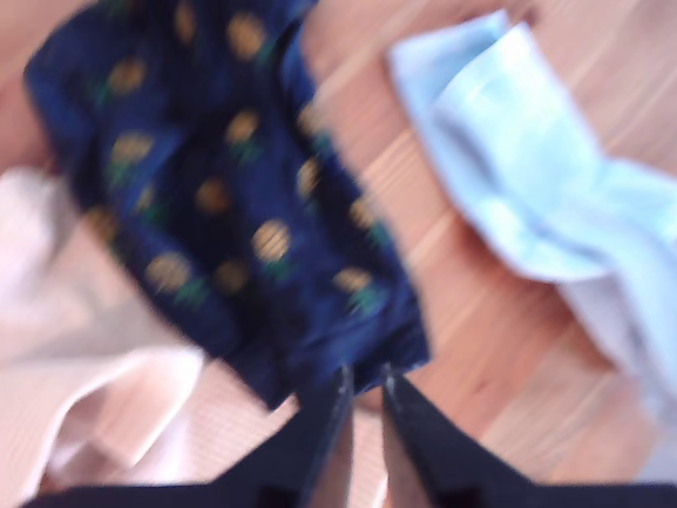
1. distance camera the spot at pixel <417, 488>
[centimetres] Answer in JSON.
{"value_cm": 8.9}
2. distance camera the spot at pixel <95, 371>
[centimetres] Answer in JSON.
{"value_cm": 19.2}
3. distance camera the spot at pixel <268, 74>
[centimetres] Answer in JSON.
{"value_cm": 23.5}
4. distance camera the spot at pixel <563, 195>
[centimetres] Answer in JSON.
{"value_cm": 28.3}
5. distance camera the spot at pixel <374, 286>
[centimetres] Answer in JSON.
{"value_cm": 23.5}
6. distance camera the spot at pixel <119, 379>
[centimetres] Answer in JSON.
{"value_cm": 19.6}
